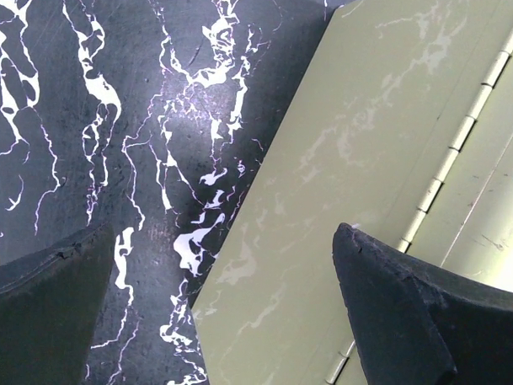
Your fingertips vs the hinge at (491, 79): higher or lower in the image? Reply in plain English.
The fingertips are lower in the image.
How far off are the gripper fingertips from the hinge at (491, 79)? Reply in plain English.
The distance from the fingertips to the hinge at (491, 79) is 11.1cm.
